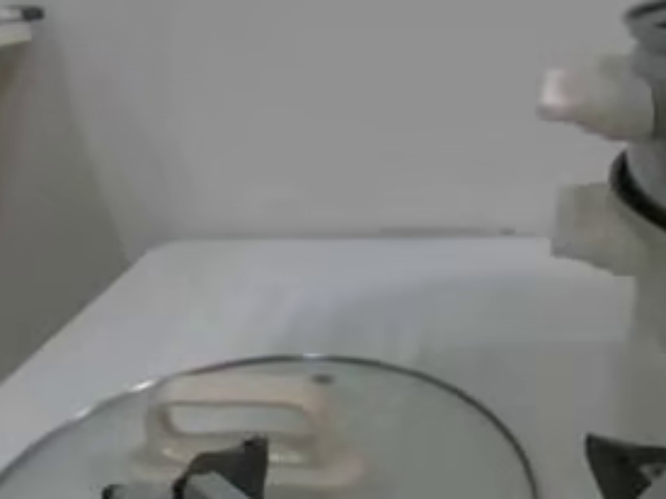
Input: I'd like the distance from the camera to the surface at (594, 119). [millimeters]
Output: approximately 311 mm
Input: What distance is the surface at (376, 173) from the camera at, in millimeters?
Output: approximately 713 mm
Input: Identify whichever of the surface at (95, 221) and the lid at (308, 403) lies farther from the camera.
Output: the surface at (95, 221)
